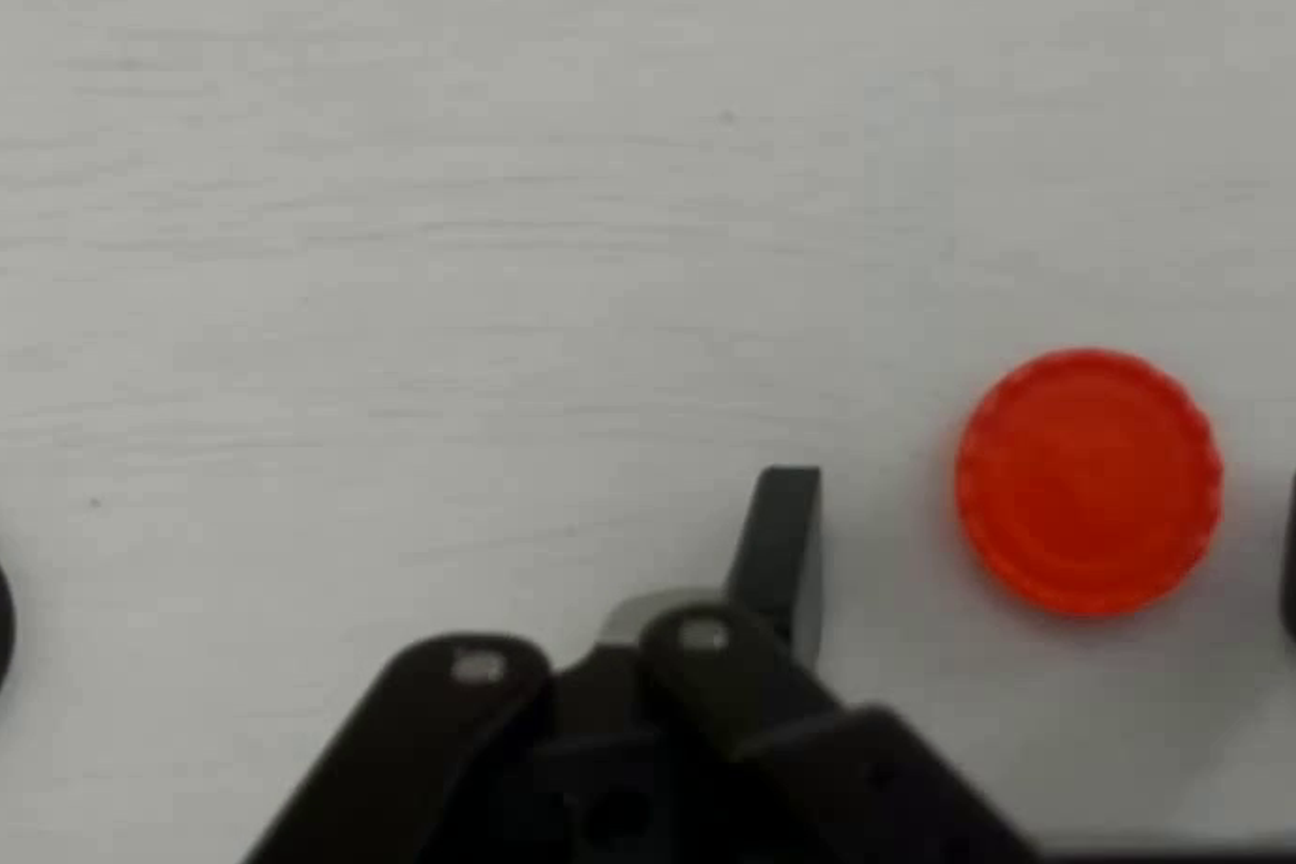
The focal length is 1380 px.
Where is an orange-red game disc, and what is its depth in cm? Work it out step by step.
Location: (1082, 462)
Endpoints: (955, 482), (1221, 482)
Apparent size = 1221 - 955 = 266 px
Actual size ~ 3.2 cm
Depth = focal length * actual size / apparent size = 1380 * 3.2 / 266 = 16.6 cm
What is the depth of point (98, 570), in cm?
16.8
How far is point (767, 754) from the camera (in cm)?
9.6
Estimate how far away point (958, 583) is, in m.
0.169
